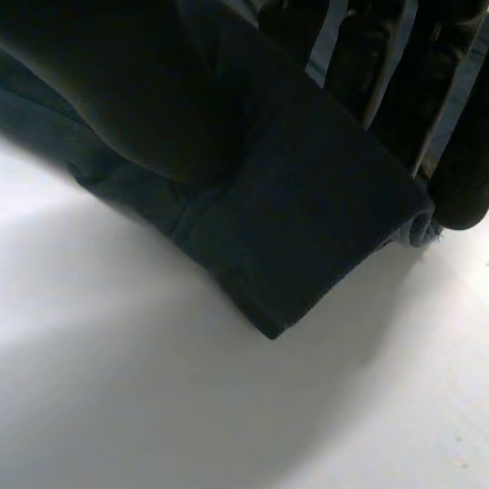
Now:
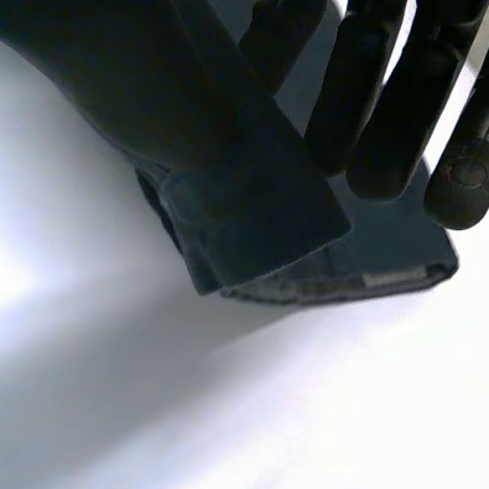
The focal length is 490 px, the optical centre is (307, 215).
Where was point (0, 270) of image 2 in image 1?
out of view
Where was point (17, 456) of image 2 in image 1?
out of view
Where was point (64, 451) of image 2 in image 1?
out of view
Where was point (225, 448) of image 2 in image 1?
out of view
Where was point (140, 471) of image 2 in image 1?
out of view
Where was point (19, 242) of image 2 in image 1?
out of view
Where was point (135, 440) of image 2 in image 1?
out of view
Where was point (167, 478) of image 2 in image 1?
out of view
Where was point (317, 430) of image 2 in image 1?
out of view
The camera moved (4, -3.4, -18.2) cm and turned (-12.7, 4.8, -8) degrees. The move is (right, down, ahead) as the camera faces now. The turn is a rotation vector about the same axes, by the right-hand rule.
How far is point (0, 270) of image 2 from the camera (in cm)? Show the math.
Match in image 1: out of view, so can't triangulate
Depth by eye ~ 26.4 cm
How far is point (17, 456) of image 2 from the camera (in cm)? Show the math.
Match in image 1: out of view, so can't triangulate
Depth by eye ~ 23.6 cm
